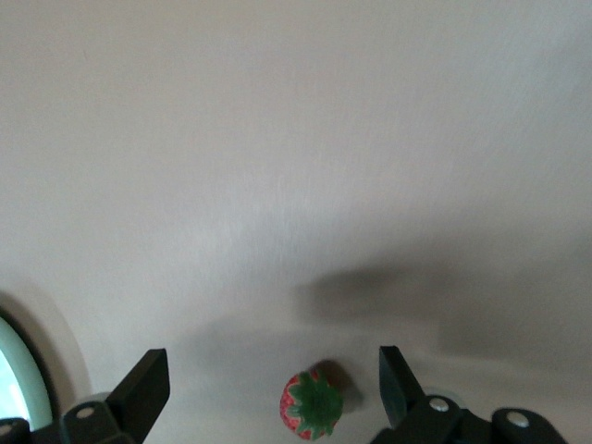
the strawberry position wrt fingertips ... right 1.7 centimeters, down 3.3 centimeters, forward 1.2 centimeters
